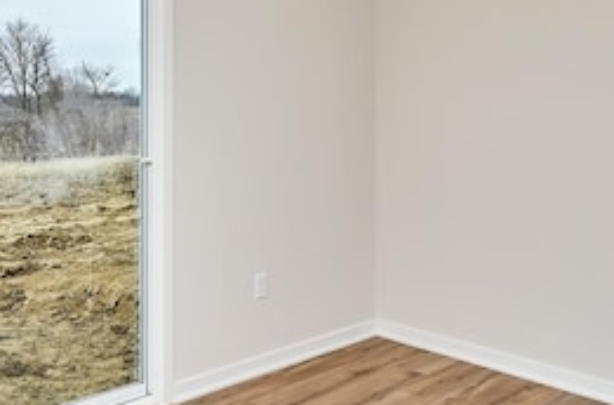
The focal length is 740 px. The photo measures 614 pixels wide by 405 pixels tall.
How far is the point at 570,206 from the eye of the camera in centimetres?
365

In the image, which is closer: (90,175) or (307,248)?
(90,175)

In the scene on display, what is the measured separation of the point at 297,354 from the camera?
155 inches

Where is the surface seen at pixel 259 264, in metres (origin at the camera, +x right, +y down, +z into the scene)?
(-0.25, 0.30, 3.70)

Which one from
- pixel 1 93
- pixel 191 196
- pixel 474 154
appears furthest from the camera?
pixel 474 154

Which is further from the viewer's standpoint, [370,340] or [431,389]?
[370,340]

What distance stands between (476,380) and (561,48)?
162cm

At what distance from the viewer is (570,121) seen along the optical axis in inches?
142

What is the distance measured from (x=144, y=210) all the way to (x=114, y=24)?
830mm

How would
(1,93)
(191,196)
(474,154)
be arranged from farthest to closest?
(474,154), (191,196), (1,93)

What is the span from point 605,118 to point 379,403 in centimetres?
162

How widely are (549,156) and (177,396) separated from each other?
2.06 metres

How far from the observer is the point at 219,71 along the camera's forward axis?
3.37 meters

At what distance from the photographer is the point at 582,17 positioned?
11.5ft

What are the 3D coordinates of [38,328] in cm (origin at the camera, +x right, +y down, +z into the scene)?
(-109, 51, 293)

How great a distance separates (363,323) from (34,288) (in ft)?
6.77

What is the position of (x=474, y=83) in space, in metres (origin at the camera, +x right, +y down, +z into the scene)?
(0.84, -0.62, 3.90)

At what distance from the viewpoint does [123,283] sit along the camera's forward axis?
10.6 feet

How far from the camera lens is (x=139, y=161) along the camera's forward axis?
3187 millimetres

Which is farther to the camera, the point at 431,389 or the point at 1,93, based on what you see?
the point at 431,389

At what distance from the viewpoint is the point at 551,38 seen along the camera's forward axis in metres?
3.60

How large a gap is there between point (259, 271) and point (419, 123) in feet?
4.03

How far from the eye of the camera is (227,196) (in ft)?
11.5
